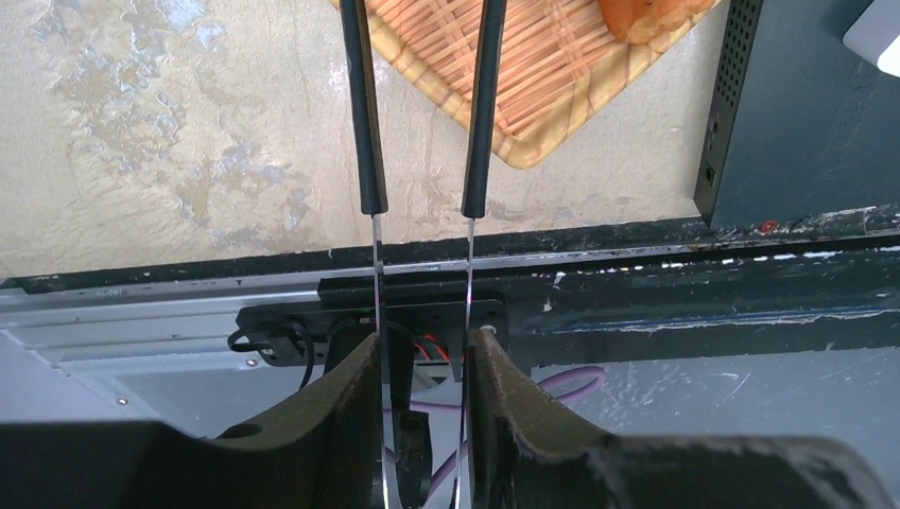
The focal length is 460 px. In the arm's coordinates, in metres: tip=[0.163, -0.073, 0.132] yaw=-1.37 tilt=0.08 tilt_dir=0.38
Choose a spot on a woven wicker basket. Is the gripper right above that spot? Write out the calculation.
Woven wicker basket: pixel (567, 64)
Where the gripper would land: (444, 138)
Gap right in the picture ≈ 0.052 m
Gap up in the picture ≈ 0.050 m
Picture right, in the arm's axes = (cos(yaw), sin(yaw)) = (cos(-1.37), sin(-1.37)) = (0.199, -0.980)
Picture up, in the arm's axes = (-sin(yaw), cos(yaw)) = (0.980, 0.199)
Move = gap right · picture right + gap up · picture up = 0.052 · (0.199, -0.980) + 0.050 · (0.980, 0.199) = (0.059, -0.041) m
Goal = tip + move = (0.163, -0.073) + (0.059, -0.041) = (0.222, -0.114) m
Distance to move = √(0.059² + (-0.041)²) = 0.072 m
Lined up (within 0.02 m)? 0.072 ≥ 0.02, so no
